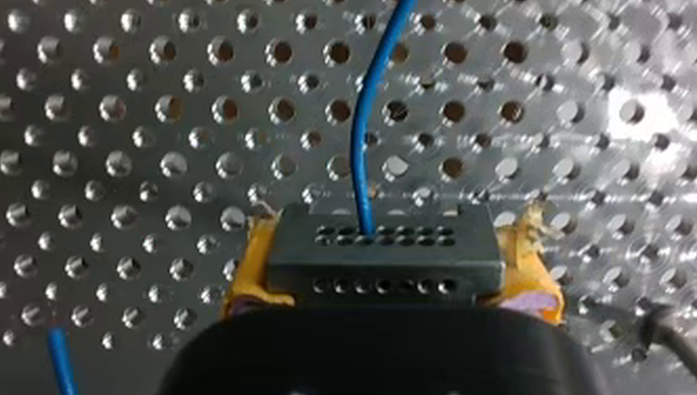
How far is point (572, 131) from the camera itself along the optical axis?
0.21 meters

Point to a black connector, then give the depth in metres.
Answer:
(381, 238), 0.116 metres

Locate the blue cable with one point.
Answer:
(364,104)

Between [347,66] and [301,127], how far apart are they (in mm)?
27

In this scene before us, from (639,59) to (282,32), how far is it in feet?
0.40

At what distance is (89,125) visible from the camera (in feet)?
0.76

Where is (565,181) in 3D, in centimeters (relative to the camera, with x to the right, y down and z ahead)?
(7.7, -0.6, 21.8)

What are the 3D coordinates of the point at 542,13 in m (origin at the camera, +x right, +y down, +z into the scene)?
(0.065, -0.061, 0.207)

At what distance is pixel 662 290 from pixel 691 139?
0.06 meters

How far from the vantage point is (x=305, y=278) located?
0.370ft

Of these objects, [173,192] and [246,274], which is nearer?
[246,274]

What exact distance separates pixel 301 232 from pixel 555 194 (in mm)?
130

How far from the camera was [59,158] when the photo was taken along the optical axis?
0.23m

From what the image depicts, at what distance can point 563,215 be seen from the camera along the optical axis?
0.725ft

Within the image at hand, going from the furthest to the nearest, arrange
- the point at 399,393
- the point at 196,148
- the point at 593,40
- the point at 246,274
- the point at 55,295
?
1. the point at 55,295
2. the point at 196,148
3. the point at 593,40
4. the point at 246,274
5. the point at 399,393

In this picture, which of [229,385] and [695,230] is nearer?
[229,385]

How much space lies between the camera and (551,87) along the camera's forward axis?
21.2cm

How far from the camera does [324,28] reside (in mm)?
215

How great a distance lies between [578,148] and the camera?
21.5 centimetres
